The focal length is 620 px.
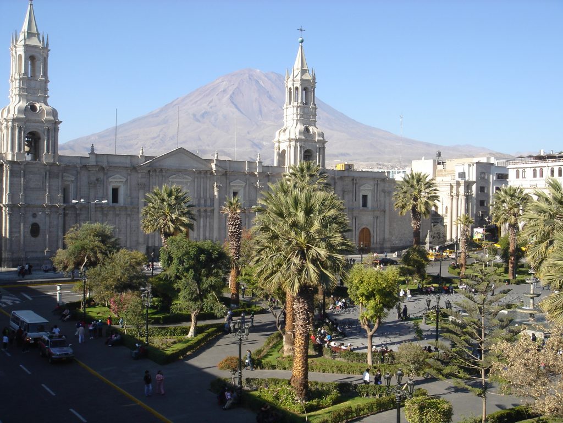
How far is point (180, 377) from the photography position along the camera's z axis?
2781 centimetres

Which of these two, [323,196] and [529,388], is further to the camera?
[323,196]

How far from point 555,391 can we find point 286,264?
1008 centimetres

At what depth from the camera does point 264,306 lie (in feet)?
136

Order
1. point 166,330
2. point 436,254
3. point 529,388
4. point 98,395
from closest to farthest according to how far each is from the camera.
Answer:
point 529,388, point 98,395, point 166,330, point 436,254

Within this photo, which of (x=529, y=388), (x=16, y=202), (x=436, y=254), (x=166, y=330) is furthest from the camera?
(x=436, y=254)

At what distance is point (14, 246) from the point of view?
55.3m

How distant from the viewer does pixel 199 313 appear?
38.3 m

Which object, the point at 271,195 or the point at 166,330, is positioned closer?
the point at 271,195

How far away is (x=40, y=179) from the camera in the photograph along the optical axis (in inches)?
2224

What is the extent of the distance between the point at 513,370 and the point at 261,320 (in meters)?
22.9

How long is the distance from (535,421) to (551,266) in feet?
17.7

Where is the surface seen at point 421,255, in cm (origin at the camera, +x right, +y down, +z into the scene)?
(1169, 370, 5200)

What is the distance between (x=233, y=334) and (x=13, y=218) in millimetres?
29473

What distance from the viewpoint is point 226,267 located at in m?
36.3

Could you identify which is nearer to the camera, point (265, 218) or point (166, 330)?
point (265, 218)

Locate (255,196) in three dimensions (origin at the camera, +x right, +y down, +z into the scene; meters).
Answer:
(-2.88, -1.67, 68.56)

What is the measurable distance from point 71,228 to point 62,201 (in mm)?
10646

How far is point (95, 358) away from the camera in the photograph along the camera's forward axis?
99.1 ft

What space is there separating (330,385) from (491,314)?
714 cm

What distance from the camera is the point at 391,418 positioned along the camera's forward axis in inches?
926

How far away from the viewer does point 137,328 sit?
1345 inches

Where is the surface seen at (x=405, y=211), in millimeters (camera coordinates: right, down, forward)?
(11525, 26, 57875)
